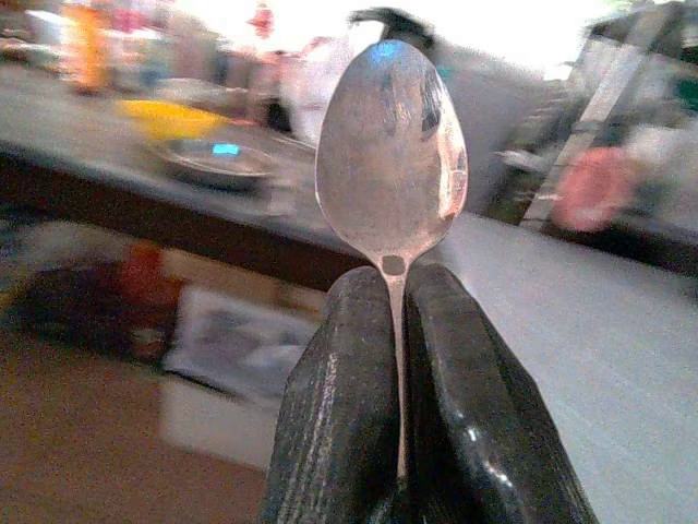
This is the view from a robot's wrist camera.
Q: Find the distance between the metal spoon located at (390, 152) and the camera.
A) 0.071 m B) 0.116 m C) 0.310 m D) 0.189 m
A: B
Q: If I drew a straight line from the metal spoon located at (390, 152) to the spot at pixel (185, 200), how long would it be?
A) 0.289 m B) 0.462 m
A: B
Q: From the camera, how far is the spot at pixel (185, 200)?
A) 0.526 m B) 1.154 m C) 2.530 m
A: A
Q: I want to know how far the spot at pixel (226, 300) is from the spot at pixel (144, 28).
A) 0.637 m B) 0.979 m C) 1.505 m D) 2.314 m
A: A
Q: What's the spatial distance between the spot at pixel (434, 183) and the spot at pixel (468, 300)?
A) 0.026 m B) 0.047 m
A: B
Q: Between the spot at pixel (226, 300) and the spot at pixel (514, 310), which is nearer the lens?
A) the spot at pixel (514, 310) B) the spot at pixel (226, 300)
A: A
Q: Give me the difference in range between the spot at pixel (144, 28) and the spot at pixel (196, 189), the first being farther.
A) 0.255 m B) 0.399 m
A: B
